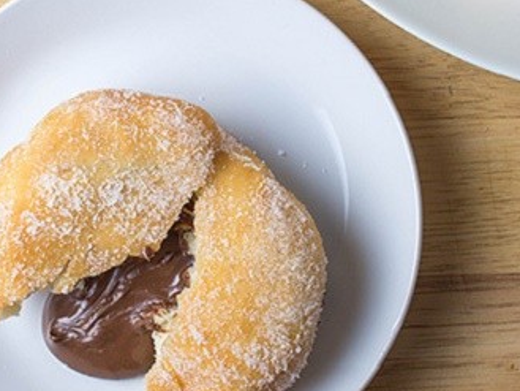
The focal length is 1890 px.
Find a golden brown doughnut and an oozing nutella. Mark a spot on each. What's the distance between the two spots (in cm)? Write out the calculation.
Golden brown doughnut: pixel (127, 214), depth ≈ 55.9 cm
Oozing nutella: pixel (119, 311), depth ≈ 57.0 cm
Difference across the image ≈ 3.1 cm
Depth difference = 57.0 - 55.9 = 1.1 cm
Distance = sqrt(difference across the image^2 + depth difference^2) = sqrt(3.1^2 + 1.1^2) = 3.3 cm
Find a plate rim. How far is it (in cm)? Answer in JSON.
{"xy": [403, 148], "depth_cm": 58.8}
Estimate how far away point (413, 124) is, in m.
0.61
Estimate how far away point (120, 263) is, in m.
0.57
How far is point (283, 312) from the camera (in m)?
0.56
